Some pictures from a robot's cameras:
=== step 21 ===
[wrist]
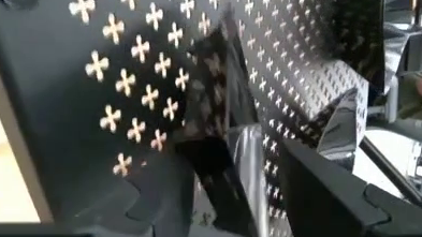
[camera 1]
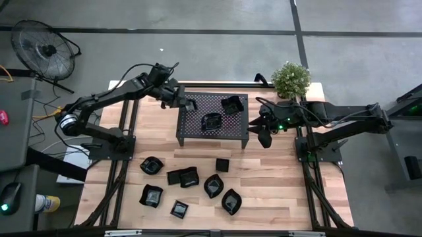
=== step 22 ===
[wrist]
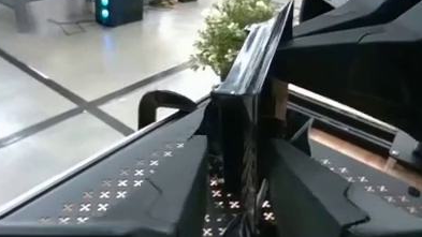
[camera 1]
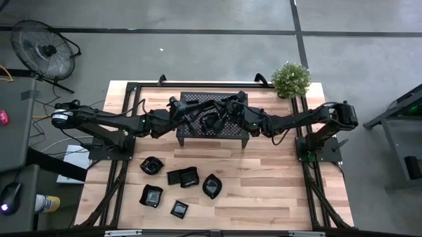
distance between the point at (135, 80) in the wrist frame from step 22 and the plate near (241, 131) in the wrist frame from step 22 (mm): 2559
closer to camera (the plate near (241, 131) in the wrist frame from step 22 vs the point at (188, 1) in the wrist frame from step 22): plate near (241, 131) in the wrist frame from step 22
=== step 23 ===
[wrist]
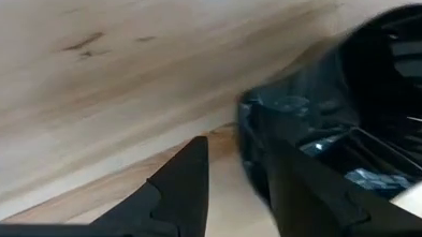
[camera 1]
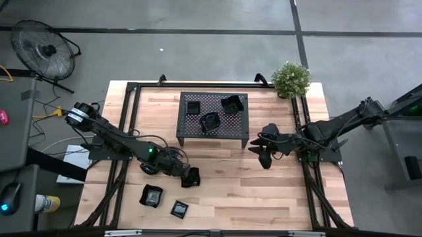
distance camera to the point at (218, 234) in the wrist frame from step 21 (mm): 164
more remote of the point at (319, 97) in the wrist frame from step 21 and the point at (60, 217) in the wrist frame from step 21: point at (319, 97) in the wrist frame from step 21
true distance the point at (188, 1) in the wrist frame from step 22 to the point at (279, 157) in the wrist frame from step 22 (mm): 4724
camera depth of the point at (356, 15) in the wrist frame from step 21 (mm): 223
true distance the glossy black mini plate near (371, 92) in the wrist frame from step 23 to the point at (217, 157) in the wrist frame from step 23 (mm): 71
